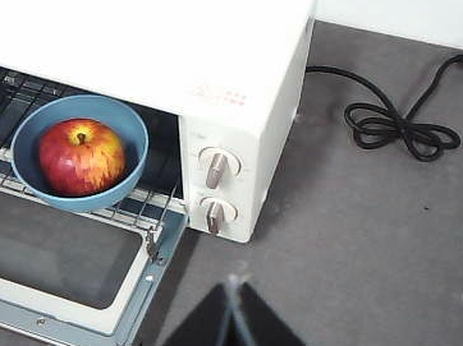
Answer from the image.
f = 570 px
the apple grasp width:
7.4 centimetres
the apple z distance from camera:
49.5 centimetres
